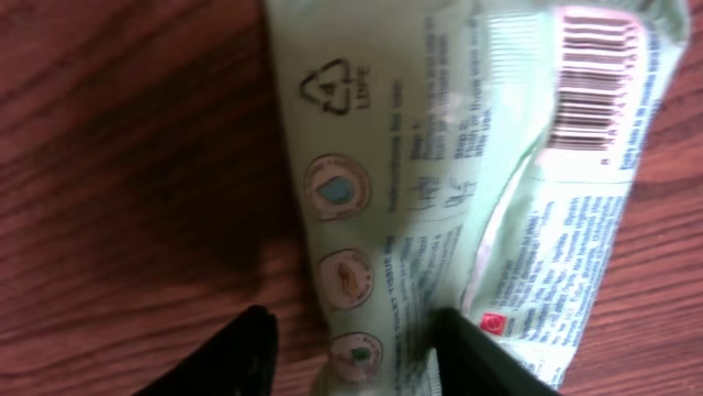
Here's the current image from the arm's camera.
Query: A pointer held at the green packet at (469,105) should indicate the barcode. Which way in the image does it aim horizontally, right or left?
Result: right
Query: After a horizontal flip of this frame, like a selfie preview, where would the barcode appear: right or left?
Result: left
Query: Where should a robot be, right or left of the green packet at (469,105), to pull it away from the side edge of the picture it's nearest?
Result: left
